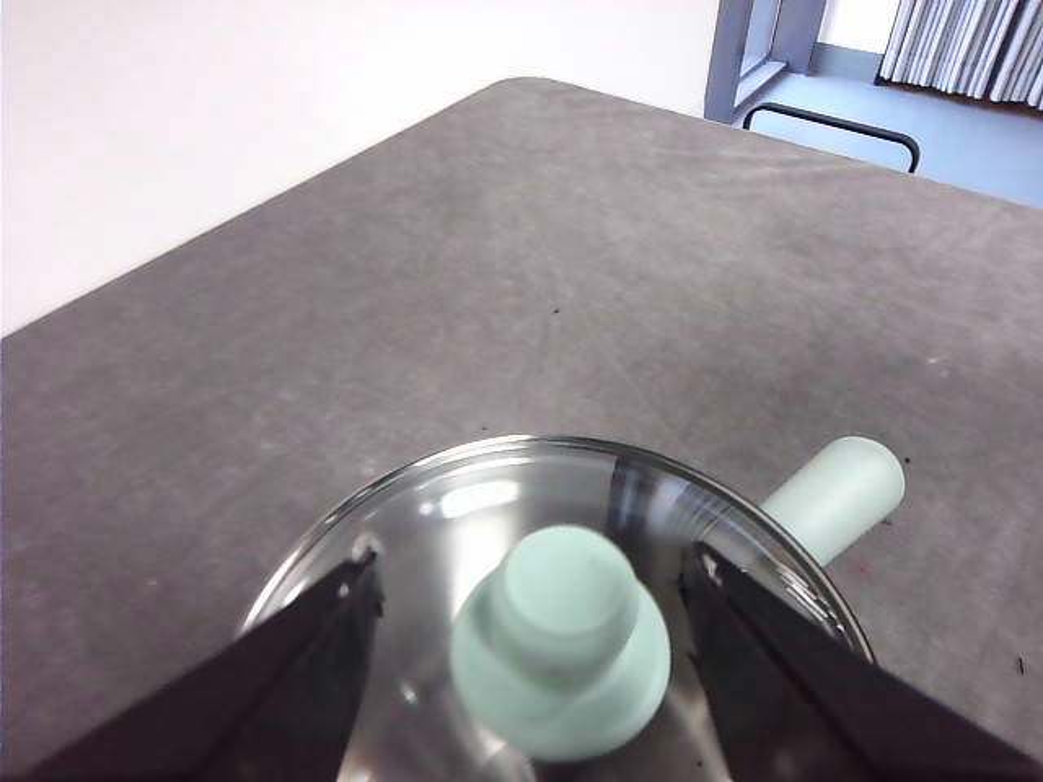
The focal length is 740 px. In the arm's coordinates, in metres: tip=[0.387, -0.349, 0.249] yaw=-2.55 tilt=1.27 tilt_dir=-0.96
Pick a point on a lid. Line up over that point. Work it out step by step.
Lid: at (559, 641)
Where the gripper would land: (550, 723)
Offset right in the image ~ 0.003 m
Offset up in the image ~ 0.008 m
Image right, in the arm's axes = (cos(yaw), sin(yaw)) = (cos(-2.55), sin(-2.55)) = (-0.830, -0.558)
Image up, in the arm's axes = (-sin(yaw), cos(yaw)) = (0.558, -0.830)
Move = offset right * image right + offset up * image up = 0.003 * (-0.830, -0.558) + 0.008 * (0.558, -0.830) = (0.002, -0.008) m
Target = tip + move = (0.387, -0.349) + (0.002, -0.008) = (0.389, -0.357) m
Distance to move = sqrt(0.002**2 + (-0.008)**2) = 0.008 m
Lined up before the move (within 0.02 m)? 0.008 < 0.02, so yes
